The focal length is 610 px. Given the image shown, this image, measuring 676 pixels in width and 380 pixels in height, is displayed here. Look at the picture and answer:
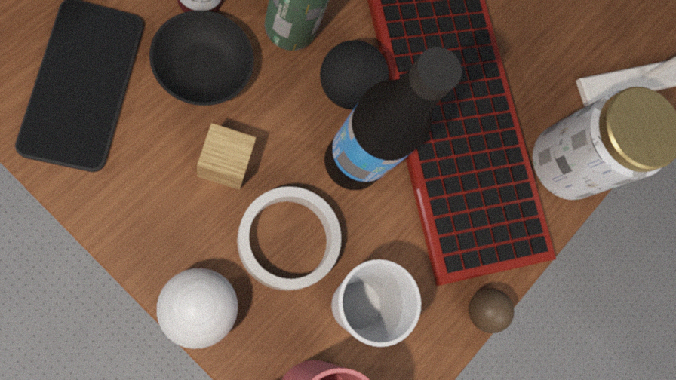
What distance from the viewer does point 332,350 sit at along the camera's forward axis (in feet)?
1.858

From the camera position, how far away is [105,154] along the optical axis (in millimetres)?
553

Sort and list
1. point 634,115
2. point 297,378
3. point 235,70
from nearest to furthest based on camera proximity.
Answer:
point 297,378
point 634,115
point 235,70

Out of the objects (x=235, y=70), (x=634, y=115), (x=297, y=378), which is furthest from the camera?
(x=235, y=70)

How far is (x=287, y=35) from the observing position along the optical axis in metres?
0.585

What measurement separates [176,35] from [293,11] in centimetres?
12.4

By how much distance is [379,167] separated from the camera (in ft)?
1.694

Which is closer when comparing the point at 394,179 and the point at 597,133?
the point at 597,133

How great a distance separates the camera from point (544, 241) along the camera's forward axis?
2.027ft

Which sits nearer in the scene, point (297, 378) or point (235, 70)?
point (297, 378)

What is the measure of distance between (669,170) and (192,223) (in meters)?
1.260

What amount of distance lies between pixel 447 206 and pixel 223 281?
0.758 ft

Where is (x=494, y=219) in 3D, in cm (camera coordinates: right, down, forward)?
(15.6, 3.0, 61.1)

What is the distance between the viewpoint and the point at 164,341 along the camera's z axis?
3.659 ft

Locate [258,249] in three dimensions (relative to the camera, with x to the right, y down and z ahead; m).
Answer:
(-0.074, 0.055, 0.572)

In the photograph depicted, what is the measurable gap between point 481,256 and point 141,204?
0.327 m

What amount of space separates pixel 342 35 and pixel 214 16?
13.3 cm

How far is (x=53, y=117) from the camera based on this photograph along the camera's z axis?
549mm

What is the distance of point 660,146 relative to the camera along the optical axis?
21.24 inches

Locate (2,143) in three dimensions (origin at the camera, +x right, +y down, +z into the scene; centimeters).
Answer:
(-29.8, -4.1, 54.3)

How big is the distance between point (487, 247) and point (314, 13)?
0.921ft

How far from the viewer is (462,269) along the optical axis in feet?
1.945
